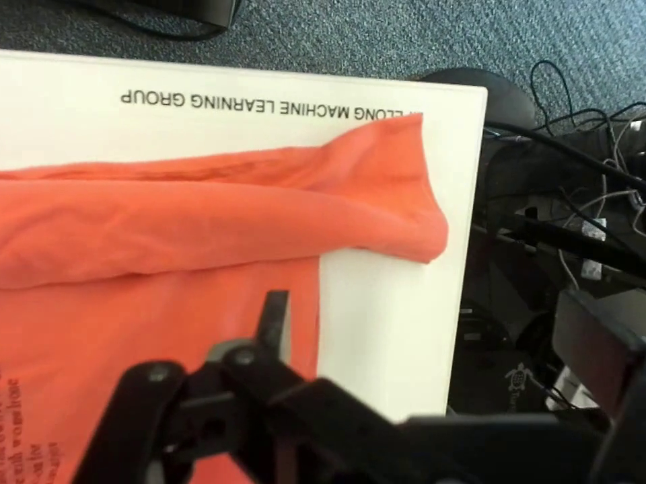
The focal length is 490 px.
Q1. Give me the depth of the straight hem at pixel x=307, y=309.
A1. I'd estimate 0.284 metres.

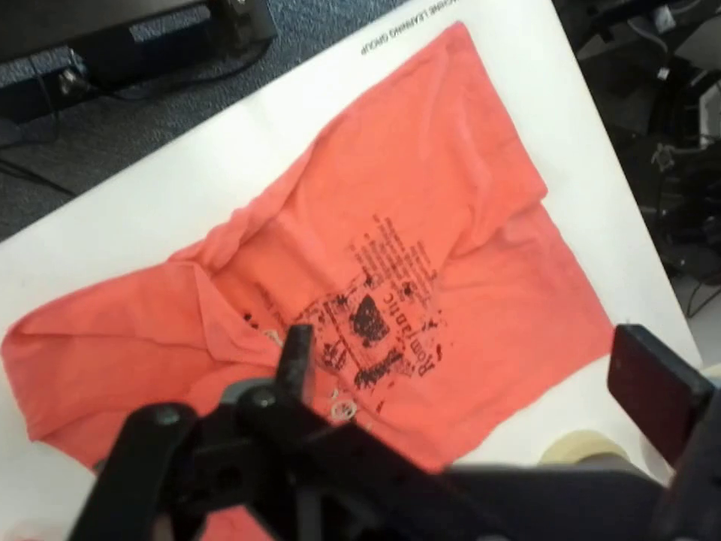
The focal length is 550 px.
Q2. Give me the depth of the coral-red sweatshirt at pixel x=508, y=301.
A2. I'd estimate 0.589 metres.

